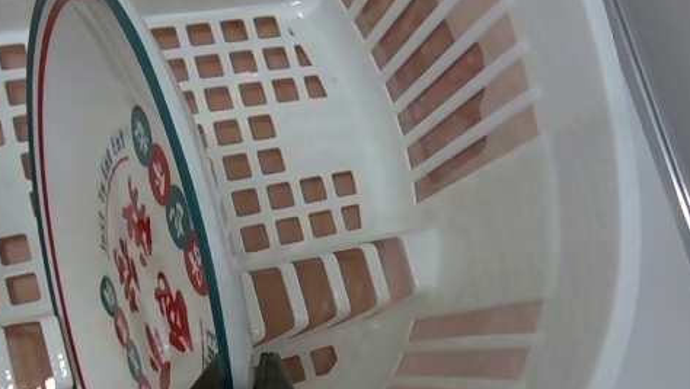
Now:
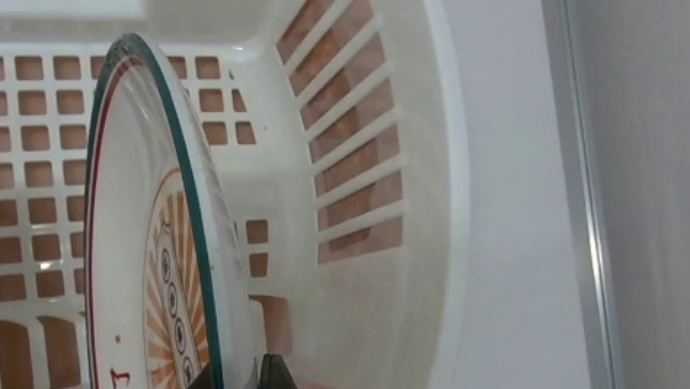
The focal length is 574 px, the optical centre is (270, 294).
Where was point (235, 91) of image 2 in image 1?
[297, 46]
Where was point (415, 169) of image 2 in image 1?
[542, 51]
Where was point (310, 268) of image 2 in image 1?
[409, 209]
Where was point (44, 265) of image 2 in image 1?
hidden
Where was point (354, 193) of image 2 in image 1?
[456, 110]
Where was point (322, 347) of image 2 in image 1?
[447, 279]
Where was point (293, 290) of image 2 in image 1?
[397, 232]
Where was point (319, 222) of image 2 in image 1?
[411, 159]
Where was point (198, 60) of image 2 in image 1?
[256, 21]
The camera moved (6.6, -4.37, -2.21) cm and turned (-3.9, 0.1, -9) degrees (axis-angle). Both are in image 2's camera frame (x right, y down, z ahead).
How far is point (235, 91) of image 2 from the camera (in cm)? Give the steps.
In image 1: (297, 46)
Lens distortion: small
Corrected for the turn = (297, 46) rotated by (3.9, -0.1, 9) degrees = (340, 6)
Parallax in x = 340 - 235 = 105 px
Pixels from centre = 340 - 270 = 70 px
Depth = (focal length * move right - pixels from centre * move ahead) / parallax = (574 * 6.6 - 70 * (-2.21)) / 105 = (3788.4 - (-154.7)) / 105 = 3943.1 / 105 = 37.6 cm
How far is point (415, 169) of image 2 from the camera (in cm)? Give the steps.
In image 1: (542, 51)
Lens distortion: small
Corrected for the turn = (542, 51) rotated by (3.9, -0.1, 9) degrees = (587, 51)
Parallax in x = 587 - 415 = 172 px
Pixels from centre = 587 - 270 = 317 px
Depth = (focal length * move right - pixels from centre * move ahead) / parallax = (574 * 6.6 - 317 * (-2.21)) / 172 = (3788.4 - (-700.57)) / 172 = 4488.97 / 172 = 26.1 cm
